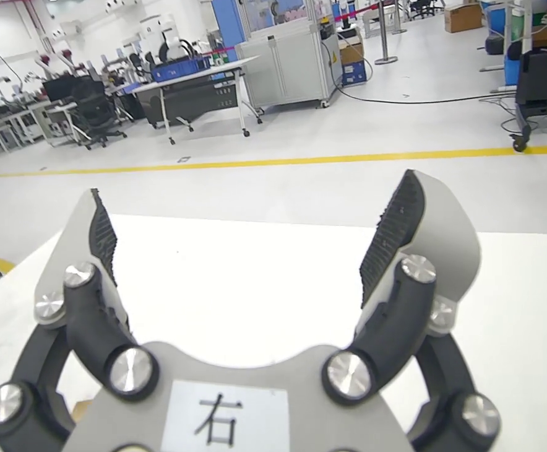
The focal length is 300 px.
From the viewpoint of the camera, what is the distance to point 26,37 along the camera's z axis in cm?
532.3

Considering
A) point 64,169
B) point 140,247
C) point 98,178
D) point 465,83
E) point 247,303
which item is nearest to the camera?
point 247,303

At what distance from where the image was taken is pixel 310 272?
0.458 m

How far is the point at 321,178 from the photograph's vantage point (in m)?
2.024

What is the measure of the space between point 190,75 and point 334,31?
179.9 cm

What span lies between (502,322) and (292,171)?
1897 mm

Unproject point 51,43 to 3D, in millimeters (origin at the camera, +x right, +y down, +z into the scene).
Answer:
(-5087, -4151, 5460)

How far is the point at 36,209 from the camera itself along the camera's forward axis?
2803mm

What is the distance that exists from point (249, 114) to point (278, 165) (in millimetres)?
1522

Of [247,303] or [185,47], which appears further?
[185,47]

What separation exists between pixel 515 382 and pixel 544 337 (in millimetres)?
62

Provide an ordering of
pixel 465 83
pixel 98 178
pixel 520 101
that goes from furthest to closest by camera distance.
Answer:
1. pixel 98 178
2. pixel 465 83
3. pixel 520 101

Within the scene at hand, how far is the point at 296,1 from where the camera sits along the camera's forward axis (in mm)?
2972

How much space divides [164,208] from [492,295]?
213.6 centimetres

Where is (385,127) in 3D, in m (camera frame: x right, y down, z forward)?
(0.897, -0.780, 2.355)

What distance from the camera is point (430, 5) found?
5.528 meters

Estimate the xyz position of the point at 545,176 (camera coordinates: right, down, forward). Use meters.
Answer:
(1.344, -0.244, 1.541)

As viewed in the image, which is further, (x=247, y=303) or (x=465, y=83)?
(x=465, y=83)

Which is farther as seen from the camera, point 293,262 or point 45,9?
point 45,9

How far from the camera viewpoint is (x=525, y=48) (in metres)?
1.988

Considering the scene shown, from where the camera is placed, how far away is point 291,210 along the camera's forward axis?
1836mm

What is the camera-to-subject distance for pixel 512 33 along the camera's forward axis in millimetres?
2264

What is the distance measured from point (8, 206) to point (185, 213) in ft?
8.869
